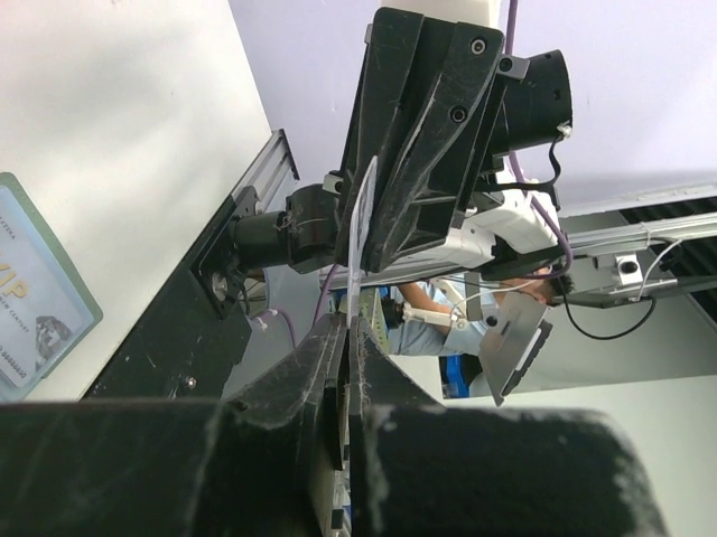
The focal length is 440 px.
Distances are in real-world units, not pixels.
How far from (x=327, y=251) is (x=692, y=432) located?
2575 mm

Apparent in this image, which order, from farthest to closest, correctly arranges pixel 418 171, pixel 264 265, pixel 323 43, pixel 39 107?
pixel 323 43
pixel 264 265
pixel 39 107
pixel 418 171

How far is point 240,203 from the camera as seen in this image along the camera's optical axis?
52.9 centimetres

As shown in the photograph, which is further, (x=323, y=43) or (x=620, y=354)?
(x=620, y=354)

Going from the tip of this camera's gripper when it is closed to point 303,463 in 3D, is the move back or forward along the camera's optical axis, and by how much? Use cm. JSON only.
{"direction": "back", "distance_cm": 9.8}

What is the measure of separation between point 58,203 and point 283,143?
1.655 ft

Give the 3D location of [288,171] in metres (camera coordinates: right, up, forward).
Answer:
(-0.127, 0.172, 0.743)

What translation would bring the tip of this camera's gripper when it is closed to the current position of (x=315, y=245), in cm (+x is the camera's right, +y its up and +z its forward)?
(-4.4, 4.4, 29.6)

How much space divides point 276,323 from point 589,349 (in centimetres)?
271.4

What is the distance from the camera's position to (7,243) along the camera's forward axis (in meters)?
0.23

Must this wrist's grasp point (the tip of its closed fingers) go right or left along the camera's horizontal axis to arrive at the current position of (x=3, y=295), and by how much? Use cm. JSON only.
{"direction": "left", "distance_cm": 17.9}

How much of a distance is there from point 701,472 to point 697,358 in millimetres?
798

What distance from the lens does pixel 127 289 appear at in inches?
12.76

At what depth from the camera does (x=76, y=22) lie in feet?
1.01

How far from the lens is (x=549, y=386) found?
2.60 meters

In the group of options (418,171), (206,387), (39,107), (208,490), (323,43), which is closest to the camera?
(208,490)

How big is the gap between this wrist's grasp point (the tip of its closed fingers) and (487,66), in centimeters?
12.2

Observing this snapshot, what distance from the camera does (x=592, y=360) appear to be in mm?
2704

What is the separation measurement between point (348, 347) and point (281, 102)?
68.5 centimetres

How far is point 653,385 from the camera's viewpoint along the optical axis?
2451 millimetres

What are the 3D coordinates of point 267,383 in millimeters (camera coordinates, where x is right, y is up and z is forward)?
(-19, -22, 86)

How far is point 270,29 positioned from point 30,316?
0.56 m

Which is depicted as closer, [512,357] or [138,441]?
[138,441]

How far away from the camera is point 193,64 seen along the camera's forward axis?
47.2 centimetres

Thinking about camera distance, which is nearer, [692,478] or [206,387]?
[206,387]

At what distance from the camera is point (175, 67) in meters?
0.43

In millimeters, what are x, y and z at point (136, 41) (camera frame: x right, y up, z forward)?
(-196, 200, 374)
